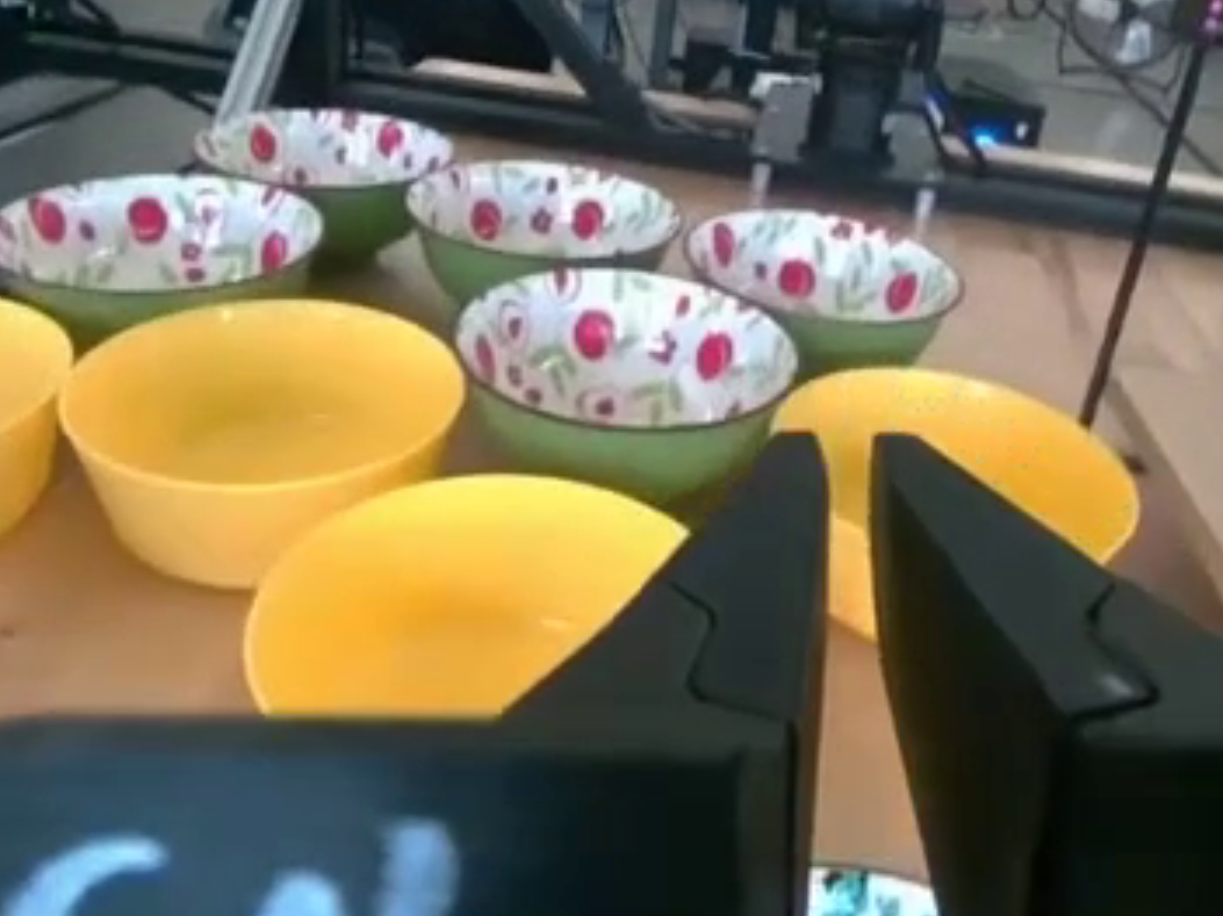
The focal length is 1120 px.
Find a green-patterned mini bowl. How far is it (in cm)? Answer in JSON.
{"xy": [141, 245], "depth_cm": 47.3}
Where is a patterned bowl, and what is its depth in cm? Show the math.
Pixel: (520, 221)
Edges: (423, 242), (662, 197)
Span in the image = √((662 − 423)² + (242 − 197)²) = 243 px
Actual span ≈ 11.7 cm
Depth = focal length × actual span / span in the image = 1120 × 11.7 / 243 = 53.9 cm
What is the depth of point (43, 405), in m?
0.339
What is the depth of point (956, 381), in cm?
41.9
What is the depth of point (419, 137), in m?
0.583
